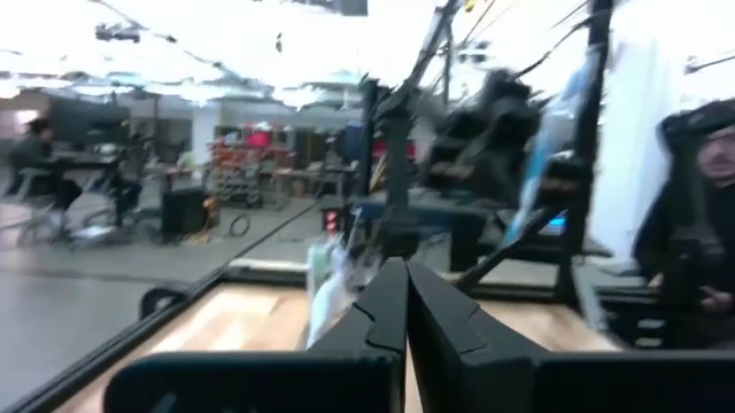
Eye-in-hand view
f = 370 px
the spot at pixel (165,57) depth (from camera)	4.12 meters.
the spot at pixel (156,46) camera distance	4.08 meters.
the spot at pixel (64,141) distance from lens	3.33 meters.
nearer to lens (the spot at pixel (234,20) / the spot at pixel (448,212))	The spot at pixel (448,212).
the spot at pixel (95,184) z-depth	3.59 meters.
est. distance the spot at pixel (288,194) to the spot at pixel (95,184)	1.94 meters.
